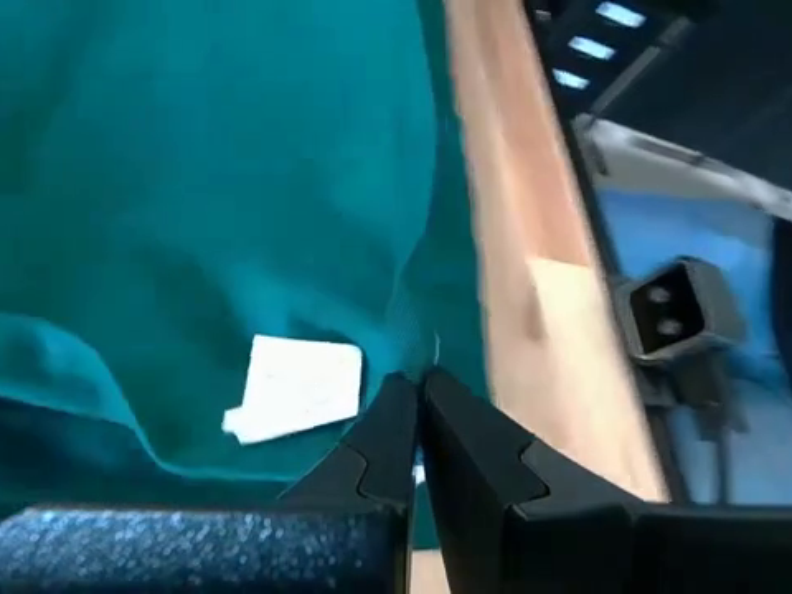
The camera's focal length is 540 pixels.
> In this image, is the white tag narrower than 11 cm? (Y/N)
Y
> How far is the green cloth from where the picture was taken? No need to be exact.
Around 23 cm.
